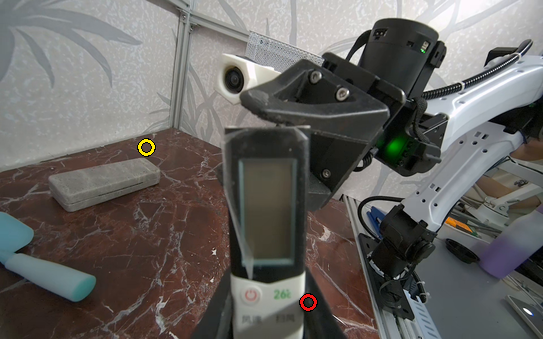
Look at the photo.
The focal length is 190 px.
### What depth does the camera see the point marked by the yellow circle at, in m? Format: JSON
{"result_m": 0.554}

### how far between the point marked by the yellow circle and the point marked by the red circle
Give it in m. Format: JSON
{"result_m": 0.623}

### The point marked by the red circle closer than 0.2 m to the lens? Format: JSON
{"result": true}

